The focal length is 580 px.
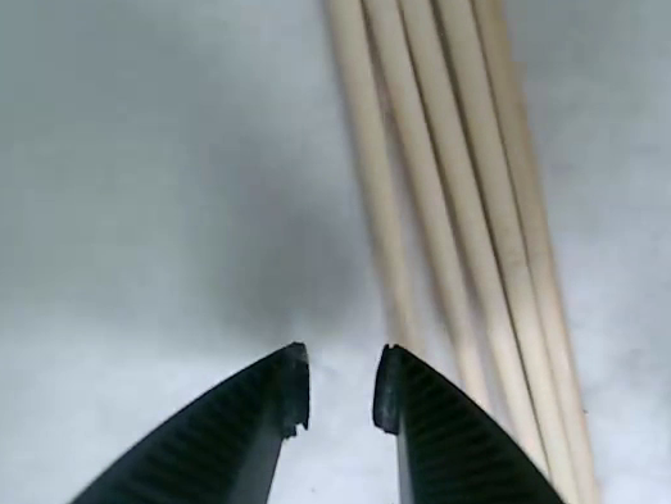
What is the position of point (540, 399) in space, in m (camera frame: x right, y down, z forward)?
(0.052, 0.038, 0.147)

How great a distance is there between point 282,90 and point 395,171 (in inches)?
1.17

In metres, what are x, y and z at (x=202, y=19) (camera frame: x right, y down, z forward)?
(-0.026, -0.045, 0.115)

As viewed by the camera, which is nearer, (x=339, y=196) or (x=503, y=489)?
(x=503, y=489)

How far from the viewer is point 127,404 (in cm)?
13.6

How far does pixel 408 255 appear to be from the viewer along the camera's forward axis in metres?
0.134

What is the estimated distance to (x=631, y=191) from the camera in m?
0.137

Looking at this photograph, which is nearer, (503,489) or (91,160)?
(503,489)

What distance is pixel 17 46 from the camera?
0.367 ft

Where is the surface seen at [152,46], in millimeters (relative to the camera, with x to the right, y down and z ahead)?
(-36, -40, 115)

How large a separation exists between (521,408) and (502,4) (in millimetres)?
95

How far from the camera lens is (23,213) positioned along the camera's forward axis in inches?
4.75

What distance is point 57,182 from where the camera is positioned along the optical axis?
12.0 cm

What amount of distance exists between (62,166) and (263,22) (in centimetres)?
5.0

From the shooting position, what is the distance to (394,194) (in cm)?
13.0

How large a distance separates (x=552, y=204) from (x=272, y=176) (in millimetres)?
65

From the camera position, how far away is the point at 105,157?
12.0cm

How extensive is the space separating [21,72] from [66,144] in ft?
0.050

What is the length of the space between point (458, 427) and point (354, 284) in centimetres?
4.4

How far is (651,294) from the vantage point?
14.5 cm

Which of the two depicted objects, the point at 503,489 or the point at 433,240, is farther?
the point at 433,240
